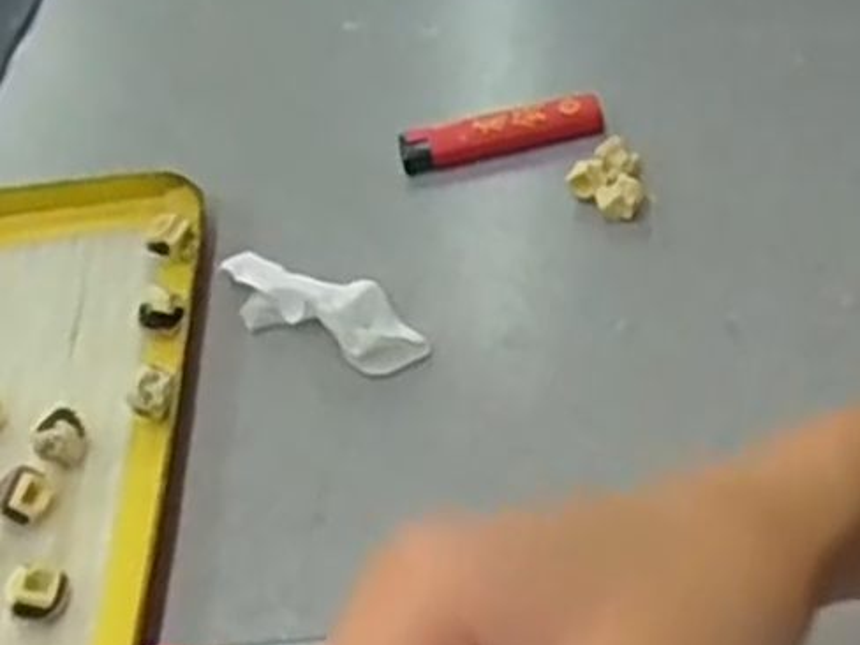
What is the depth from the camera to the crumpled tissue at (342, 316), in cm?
43.1
